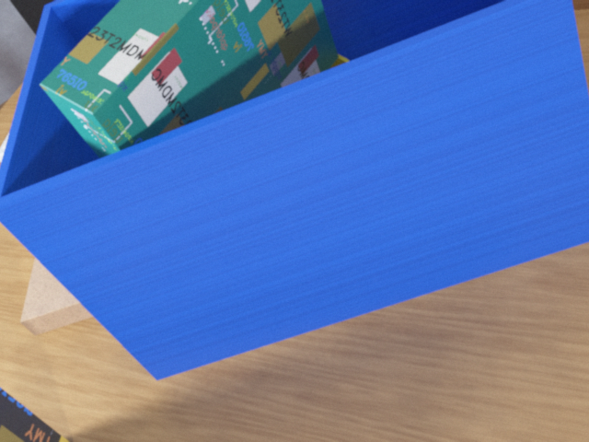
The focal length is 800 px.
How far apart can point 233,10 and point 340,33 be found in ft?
0.706

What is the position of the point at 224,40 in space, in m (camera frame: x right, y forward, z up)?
(-0.048, 0.550, 0.124)

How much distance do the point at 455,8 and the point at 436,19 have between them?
0.063ft

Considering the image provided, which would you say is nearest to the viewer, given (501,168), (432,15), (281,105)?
(281,105)

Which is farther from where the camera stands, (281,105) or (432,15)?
(432,15)

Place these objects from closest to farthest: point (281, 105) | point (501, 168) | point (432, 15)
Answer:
point (281, 105) → point (501, 168) → point (432, 15)

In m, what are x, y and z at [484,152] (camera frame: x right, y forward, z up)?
(0.124, 0.521, 0.045)

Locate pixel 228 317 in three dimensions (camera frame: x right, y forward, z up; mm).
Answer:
(-51, 618, -74)

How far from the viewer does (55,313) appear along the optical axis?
0.744 metres

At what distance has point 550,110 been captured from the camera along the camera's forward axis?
500 millimetres

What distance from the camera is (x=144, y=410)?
0.653 metres

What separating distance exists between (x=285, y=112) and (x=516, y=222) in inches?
7.72

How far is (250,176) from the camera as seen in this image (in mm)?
519

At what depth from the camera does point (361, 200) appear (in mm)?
542

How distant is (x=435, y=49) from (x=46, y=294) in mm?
467

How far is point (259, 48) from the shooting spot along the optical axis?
0.584 m

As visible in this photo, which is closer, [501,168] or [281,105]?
[281,105]

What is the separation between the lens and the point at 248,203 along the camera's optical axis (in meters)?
0.536

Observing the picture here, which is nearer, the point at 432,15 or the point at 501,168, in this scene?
the point at 501,168

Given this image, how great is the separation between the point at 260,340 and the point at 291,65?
8.60 inches

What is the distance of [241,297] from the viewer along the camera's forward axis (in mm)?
603

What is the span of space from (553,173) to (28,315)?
0.489m

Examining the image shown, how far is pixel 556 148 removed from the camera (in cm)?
52.4
